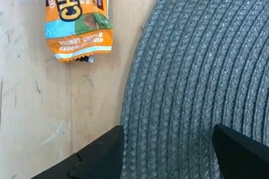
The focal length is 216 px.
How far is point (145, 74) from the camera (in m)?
0.118
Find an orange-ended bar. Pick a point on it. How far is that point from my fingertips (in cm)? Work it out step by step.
Where the fingertips would meet: pixel (174, 136), depth ≈ 10.9 cm
Orange-ended bar: pixel (76, 22), depth ≈ 10.9 cm
Ahead = object depth - fingertip depth = 10.9 - 10.9 = 0.0 cm
Right of the fingertips ≈ -5.0 cm
Down from the fingertips ≈ -5.8 cm
Total distance = √(ahead² + right² + down²) = √(0.0² + (-5.0)² + (-5.8)²) = 7.7 cm
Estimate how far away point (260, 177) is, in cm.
6.8
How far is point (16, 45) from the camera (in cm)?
12.4
